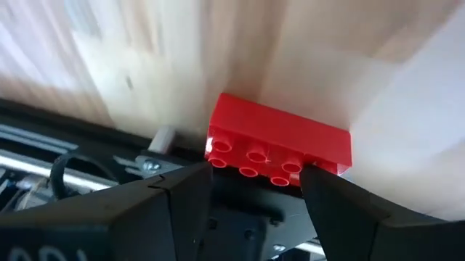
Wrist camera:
Is the red brick within a radius of 0.4 inches around the gripper fingertips? no
